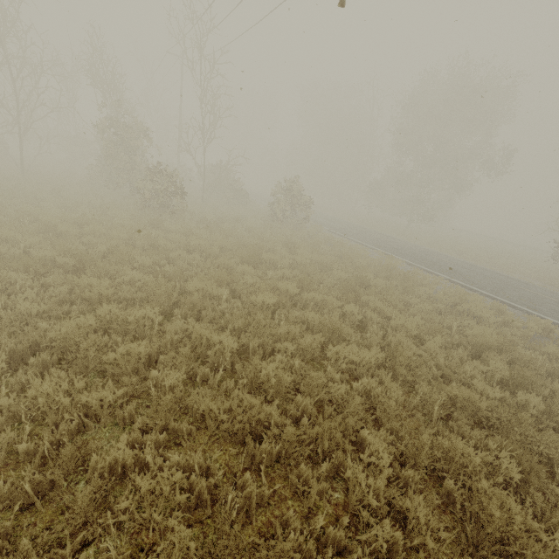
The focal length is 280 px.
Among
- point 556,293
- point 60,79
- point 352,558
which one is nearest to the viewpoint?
point 352,558

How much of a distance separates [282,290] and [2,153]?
90.9ft

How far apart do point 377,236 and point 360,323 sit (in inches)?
621

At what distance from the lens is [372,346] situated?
20.2 ft

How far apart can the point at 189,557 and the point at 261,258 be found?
9075 mm

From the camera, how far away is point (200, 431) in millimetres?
3811

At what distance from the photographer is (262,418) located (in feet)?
11.8

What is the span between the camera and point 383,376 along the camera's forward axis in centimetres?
530

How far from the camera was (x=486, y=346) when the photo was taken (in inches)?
276

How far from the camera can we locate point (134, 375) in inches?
172

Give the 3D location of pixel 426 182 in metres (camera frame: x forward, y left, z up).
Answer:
(27.47, -14.46, 9.57)

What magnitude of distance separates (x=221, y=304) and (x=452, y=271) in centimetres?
1344

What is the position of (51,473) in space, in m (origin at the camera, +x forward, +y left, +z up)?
(2.84, 2.32, -1.97)

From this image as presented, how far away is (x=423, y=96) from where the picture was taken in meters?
29.1

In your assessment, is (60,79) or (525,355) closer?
(525,355)

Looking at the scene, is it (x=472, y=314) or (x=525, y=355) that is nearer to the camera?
(x=525, y=355)

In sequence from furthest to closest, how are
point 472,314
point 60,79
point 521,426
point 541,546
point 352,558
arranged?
point 60,79, point 472,314, point 521,426, point 541,546, point 352,558

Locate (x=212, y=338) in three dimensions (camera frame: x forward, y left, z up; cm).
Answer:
(491, 117, -104)

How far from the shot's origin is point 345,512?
321 cm

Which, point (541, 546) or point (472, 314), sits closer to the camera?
point (541, 546)
